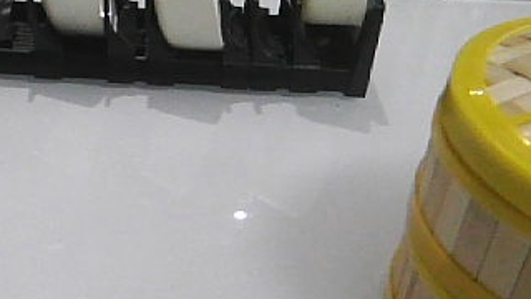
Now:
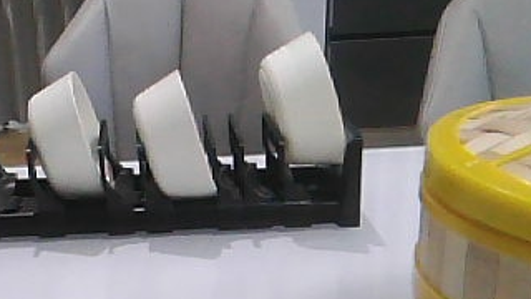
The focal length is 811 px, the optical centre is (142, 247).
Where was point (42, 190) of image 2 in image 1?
[40, 24]
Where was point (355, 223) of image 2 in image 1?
[362, 94]
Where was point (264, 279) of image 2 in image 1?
[261, 155]
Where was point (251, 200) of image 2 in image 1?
[258, 58]
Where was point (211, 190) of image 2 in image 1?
[218, 44]
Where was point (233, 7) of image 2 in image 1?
out of view
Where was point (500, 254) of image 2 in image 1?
[499, 220]
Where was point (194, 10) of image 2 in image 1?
out of view
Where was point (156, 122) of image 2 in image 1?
out of view
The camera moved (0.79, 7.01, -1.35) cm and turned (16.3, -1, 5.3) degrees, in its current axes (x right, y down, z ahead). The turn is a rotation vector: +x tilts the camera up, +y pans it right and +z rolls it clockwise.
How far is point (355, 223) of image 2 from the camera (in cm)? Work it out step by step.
Match in image 1: (362, 94)
Lens distortion: small
With the camera's turn undone = (362, 94) rotated by (-16.3, 1, -5.3) degrees = (369, 306)
Shift in y = 306 - 223 = 83 px
Pixels from centre = 306 - 247 = 59 px
Depth = (focal length * move down - pixels from centre * move ahead) / shift = (811 * 7.01 - 59 * (-1.35)) / 83 = (5685.11 - (-79.65)) / 83 = 5764.76 / 83 = 69.5 cm
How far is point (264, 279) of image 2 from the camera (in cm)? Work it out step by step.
Match in image 1: (261, 155)
Lens distortion: small
With the camera's turn undone = (261, 155) rotated by (-16.3, 1, -5.3) degrees = (278, 376)
Shift in y = 376 - 279 = 97 px
Pixels from centre = 376 - 247 = 129 px
Depth = (focal length * move down - pixels from centre * move ahead) / shift = (811 * 7.01 - 129 * (-1.35)) / 97 = (5685.11 - (-174.15)) / 97 = 5859.26 / 97 = 60.4 cm
